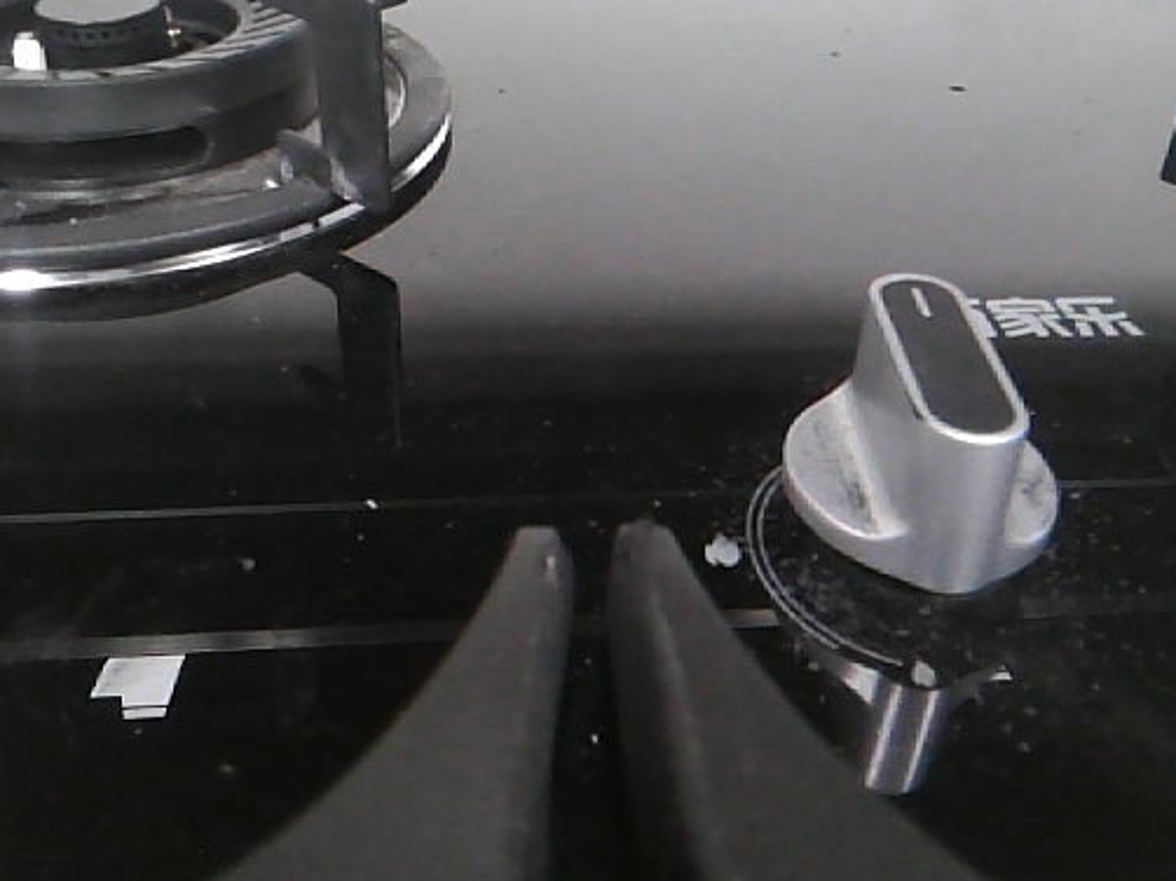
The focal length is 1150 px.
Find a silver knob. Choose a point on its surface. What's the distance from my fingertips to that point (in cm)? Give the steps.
Where the fingertips would meet: at (589, 611), depth: about 11.6 cm
Silver knob: at (917, 476), depth: about 17.1 cm
Forward = object depth - fingertip depth = 17.1 - 11.6 = 5.5 cm
Right of the fingertips: about 4.8 cm
Down from the fingertips: about -0.4 cm
Distance = sqrt(forward^2 + right^2 + down^2) = sqrt(5.5^2 + 4.8^2 + (-0.4)^2) = 7.3 cm
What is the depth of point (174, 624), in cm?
18.3
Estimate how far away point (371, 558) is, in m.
0.196
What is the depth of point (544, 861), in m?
0.066
